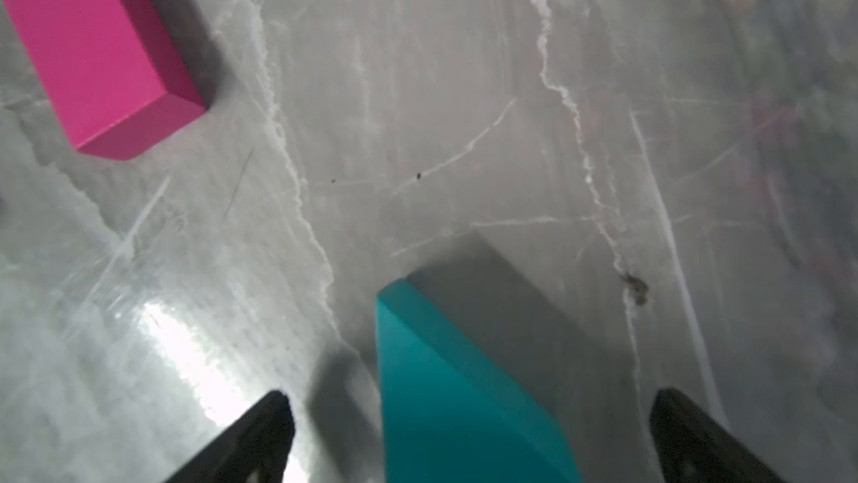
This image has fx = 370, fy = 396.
Pulling a blind down over this picture from the top, which disappears first: the teal triangle at (477, 448) or the pink block at (110, 69)?
the pink block
A pointer held at the teal triangle at (477, 448) should indicate the pink block at (110, 69). Which way in the image does it aim horizontally, left or right?
left
Looking from the camera, should the label 'the teal triangle at (477, 448) is on the right of the pink block at (110, 69)' be rejected?
no
